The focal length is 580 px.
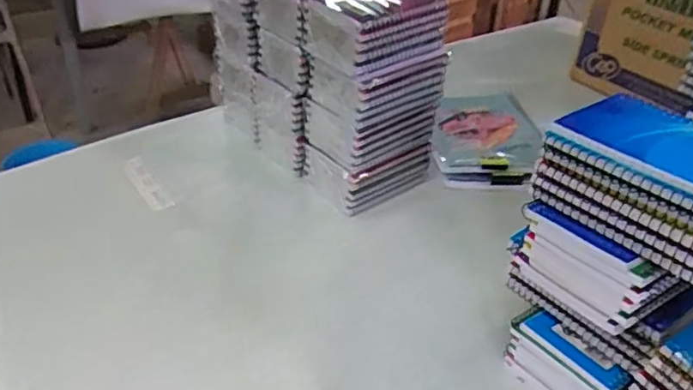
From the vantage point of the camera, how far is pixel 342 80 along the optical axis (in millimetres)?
619

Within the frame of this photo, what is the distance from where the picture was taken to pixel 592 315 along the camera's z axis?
1.362ft

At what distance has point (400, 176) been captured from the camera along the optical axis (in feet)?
2.339

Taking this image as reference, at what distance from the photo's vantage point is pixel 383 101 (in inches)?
25.21

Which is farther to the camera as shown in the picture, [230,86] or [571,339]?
[230,86]

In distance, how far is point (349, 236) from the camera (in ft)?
2.165

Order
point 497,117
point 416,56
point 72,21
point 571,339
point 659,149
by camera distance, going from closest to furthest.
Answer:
1. point 659,149
2. point 571,339
3. point 416,56
4. point 497,117
5. point 72,21

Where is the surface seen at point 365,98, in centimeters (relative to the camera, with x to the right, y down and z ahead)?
(2.0, -10.2, 61.3)

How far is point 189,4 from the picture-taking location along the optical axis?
230.5 cm

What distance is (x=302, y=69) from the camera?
0.671 m

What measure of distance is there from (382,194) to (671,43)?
1.749 feet

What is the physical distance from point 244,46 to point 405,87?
22.8 centimetres

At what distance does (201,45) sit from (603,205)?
2645 mm

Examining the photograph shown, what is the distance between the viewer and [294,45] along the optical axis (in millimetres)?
666

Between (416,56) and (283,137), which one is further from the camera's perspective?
(283,137)

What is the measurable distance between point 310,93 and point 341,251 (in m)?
0.186

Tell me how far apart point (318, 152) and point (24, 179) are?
0.429 metres

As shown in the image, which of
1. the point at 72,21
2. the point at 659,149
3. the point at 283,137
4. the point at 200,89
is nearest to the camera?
the point at 659,149

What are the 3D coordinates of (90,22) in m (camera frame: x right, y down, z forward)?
(-1.062, -0.715, 2.357)

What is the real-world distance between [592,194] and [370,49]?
27.7 centimetres

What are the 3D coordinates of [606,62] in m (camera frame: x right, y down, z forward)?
(0.431, -0.221, 0.986)

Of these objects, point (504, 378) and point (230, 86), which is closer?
point (504, 378)

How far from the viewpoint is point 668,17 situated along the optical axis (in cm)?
89.0
